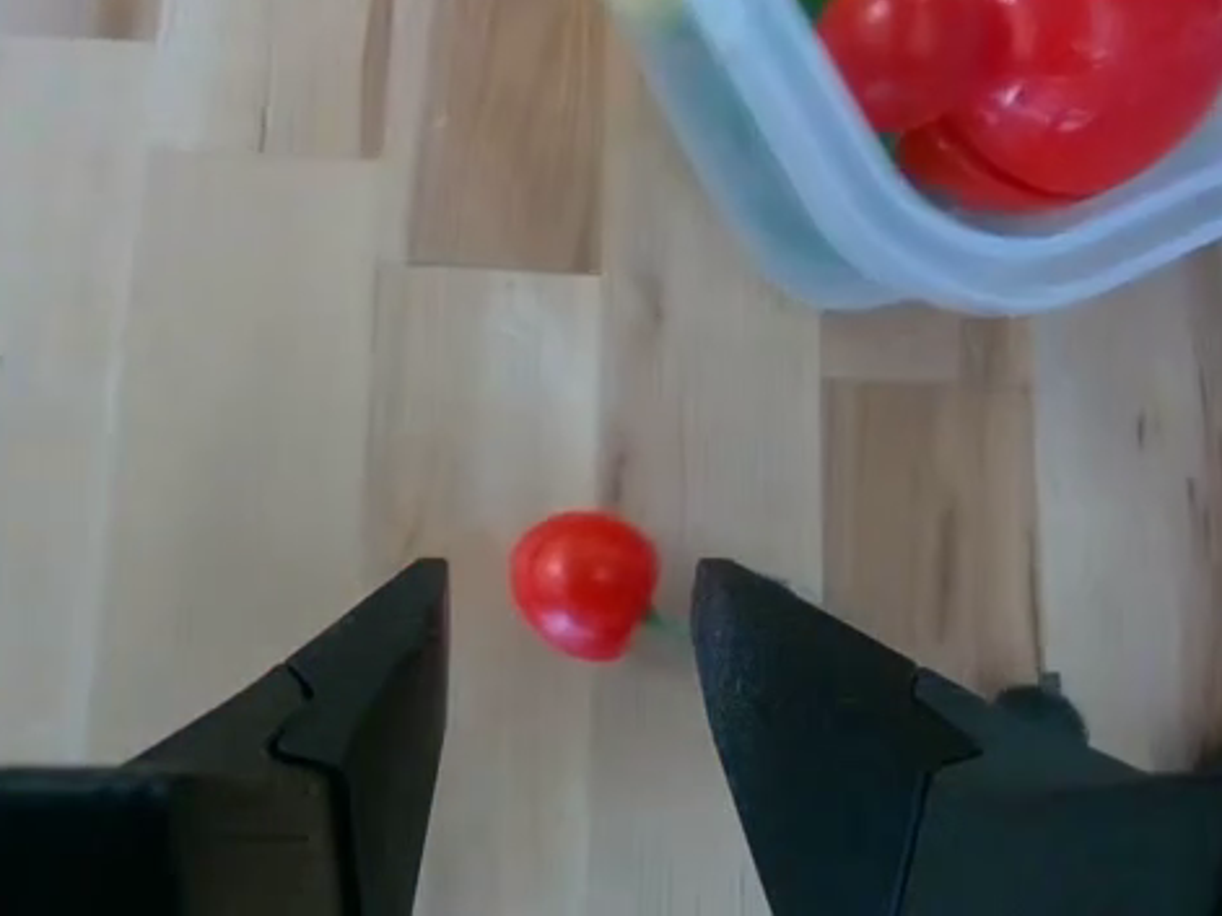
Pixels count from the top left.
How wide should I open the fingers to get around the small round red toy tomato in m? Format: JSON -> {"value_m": 0.024}
